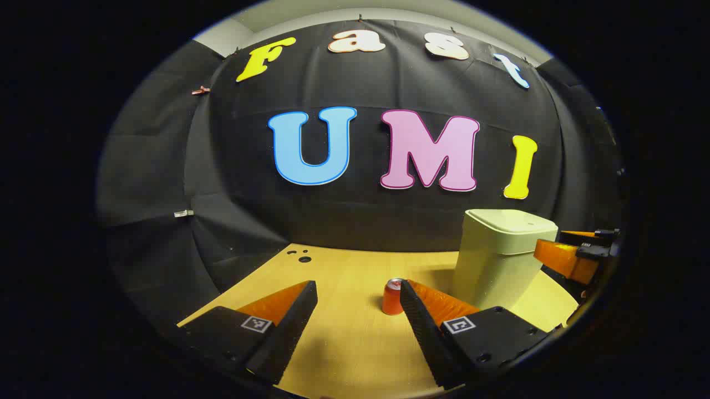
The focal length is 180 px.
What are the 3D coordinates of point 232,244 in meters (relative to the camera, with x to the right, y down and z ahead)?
(-0.602, 0.221, 0.706)

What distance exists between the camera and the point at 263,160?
633 mm

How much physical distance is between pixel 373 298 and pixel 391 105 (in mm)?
699

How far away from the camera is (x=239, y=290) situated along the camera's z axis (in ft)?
1.37

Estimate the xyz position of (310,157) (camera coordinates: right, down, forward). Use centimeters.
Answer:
(-16.0, -19.7, 60.8)

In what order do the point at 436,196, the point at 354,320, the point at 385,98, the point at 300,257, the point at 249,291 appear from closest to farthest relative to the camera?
the point at 354,320 < the point at 249,291 < the point at 385,98 < the point at 436,196 < the point at 300,257

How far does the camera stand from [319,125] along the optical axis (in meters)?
0.56

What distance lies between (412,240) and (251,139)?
0.83 m

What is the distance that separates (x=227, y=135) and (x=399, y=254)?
39.08 inches

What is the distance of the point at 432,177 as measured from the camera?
571mm

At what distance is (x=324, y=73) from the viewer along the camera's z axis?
48.8cm

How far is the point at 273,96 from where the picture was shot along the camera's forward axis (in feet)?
1.76

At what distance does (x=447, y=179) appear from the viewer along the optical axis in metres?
0.56

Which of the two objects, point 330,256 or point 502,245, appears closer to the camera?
point 502,245

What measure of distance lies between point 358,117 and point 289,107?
10.76 inches

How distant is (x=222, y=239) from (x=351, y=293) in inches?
26.33

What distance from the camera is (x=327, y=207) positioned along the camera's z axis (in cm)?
68.5

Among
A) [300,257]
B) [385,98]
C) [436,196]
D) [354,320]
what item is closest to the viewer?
[354,320]

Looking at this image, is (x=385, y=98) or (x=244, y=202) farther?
(x=244, y=202)

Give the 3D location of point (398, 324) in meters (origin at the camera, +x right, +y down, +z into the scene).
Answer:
(0.106, 0.330, 0.331)

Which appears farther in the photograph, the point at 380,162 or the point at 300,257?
the point at 300,257

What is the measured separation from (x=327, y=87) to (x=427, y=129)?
39.6 centimetres

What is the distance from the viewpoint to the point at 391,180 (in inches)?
23.67
